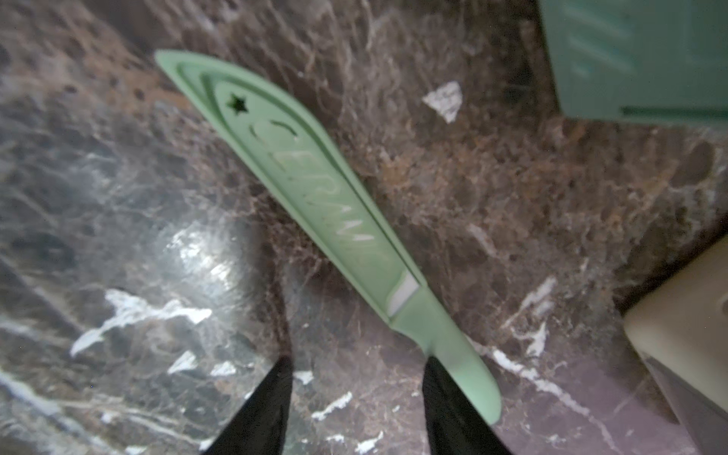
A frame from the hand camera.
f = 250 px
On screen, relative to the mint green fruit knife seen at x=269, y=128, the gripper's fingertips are lower.
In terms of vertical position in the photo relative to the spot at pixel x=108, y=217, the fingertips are further down.
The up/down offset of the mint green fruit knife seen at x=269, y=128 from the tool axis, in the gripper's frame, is 8.0 centimetres up.
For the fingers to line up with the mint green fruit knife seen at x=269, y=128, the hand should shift 2.1 centimetres left.
